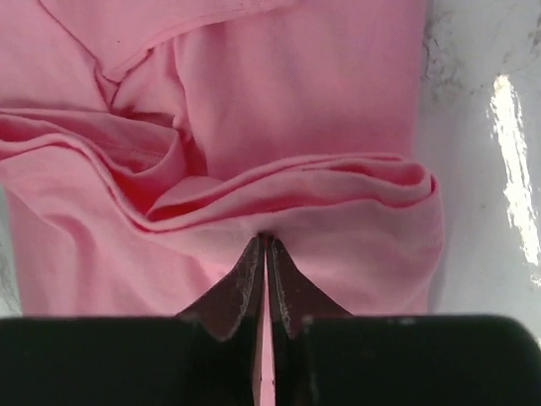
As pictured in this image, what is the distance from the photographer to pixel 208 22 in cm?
14.1

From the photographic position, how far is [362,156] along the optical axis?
0.132m

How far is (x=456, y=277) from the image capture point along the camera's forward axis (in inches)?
6.31

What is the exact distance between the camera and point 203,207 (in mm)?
147

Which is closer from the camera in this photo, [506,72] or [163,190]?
[506,72]

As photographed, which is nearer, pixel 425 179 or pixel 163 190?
pixel 425 179

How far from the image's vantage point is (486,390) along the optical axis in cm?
3.1

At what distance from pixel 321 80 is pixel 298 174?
0.037 meters

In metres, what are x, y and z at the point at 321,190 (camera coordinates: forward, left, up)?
(0.135, -0.018, 0.004)

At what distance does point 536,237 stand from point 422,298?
0.048m

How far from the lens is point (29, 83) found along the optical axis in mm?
184

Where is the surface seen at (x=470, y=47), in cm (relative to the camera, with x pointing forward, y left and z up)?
(12.5, -6.6, 5.1)

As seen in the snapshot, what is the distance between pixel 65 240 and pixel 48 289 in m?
0.042

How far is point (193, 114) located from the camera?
0.515 ft

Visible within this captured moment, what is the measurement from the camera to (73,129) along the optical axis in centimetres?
18.1

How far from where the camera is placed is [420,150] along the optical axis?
145mm

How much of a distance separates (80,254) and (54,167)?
55mm

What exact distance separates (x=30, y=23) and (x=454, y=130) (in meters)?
0.184

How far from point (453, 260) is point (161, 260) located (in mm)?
136

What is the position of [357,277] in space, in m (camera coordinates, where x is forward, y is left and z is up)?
(0.144, -0.032, -0.028)

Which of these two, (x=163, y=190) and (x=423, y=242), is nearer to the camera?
(x=423, y=242)
